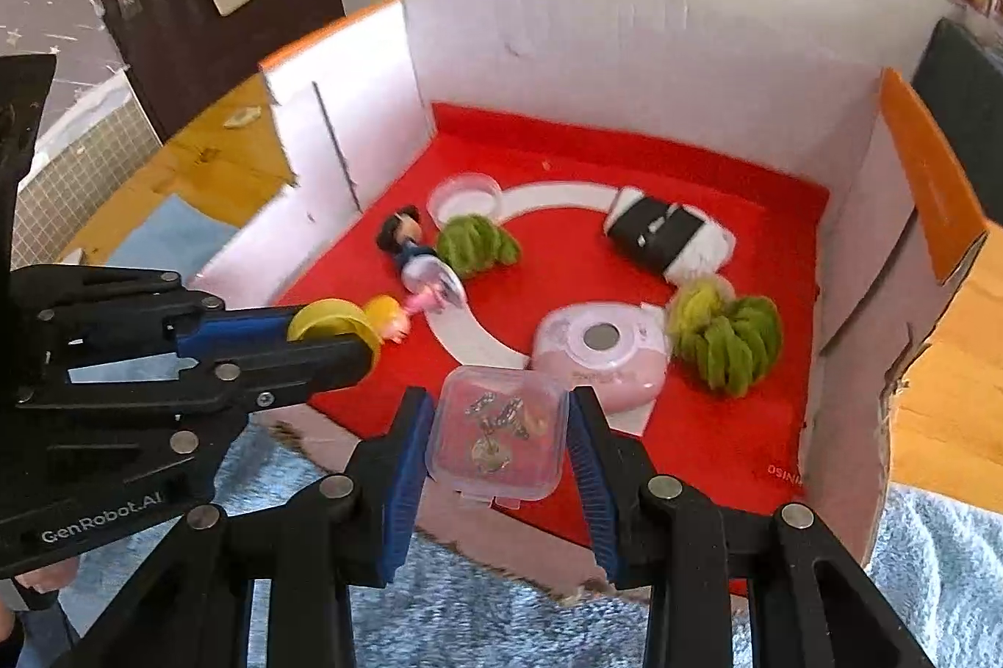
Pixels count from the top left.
Set the gripper width for the green fuzzy ball at (x=472, y=245): how wide is it in m? Return JSON.
=> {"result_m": 0.04}
Estimate how far from the lens the black-and-white roll at (x=677, y=242) is. (Unit: m) Return JSON.
=> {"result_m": 0.19}
How far does the camera sit from the green fuzzy ball at (x=472, y=245) in m? Return JSON.
=> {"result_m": 0.21}
Estimate, in the real 3D scene, the distance from the black-and-white roll at (x=677, y=242) to the green fuzzy ball at (x=472, y=245). (Unit: m) Return JSON.
=> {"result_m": 0.09}
